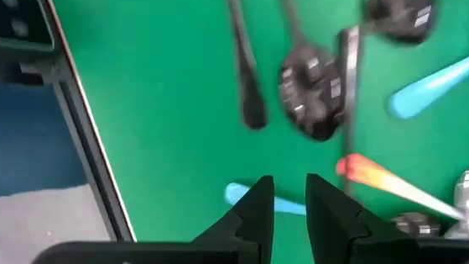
Q1. How far in front of the tool tip does the light blue spoon @ [285, 206] sit along the tool axis, ignoring sideways offset? Use cm.
A1. 9.0 cm

Q2. Which way, up or down in its own camera frame, should the end effector shift to point directly at the light blue spoon @ [285, 206]?
A2. down

